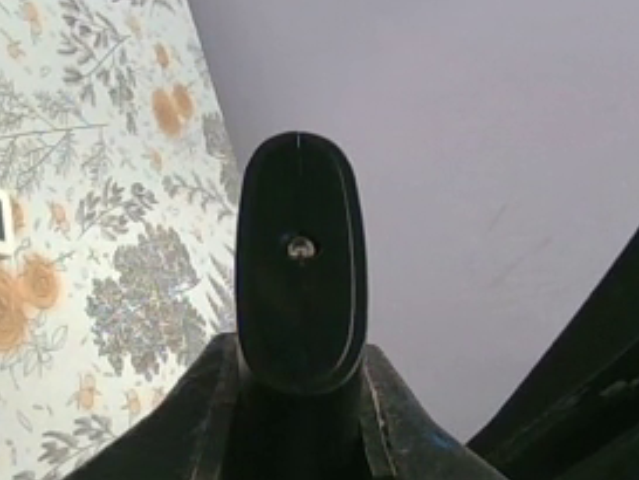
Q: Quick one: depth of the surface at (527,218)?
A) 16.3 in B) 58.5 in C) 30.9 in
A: C)
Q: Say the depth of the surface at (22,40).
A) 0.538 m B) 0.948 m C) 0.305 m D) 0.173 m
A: A)
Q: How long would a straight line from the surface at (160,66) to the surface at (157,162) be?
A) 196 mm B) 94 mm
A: B)
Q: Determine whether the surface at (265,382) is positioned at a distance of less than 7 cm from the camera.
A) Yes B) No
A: B)
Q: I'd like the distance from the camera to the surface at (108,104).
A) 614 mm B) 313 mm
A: A)
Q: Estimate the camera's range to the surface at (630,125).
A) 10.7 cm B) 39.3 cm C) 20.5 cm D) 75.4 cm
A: D)
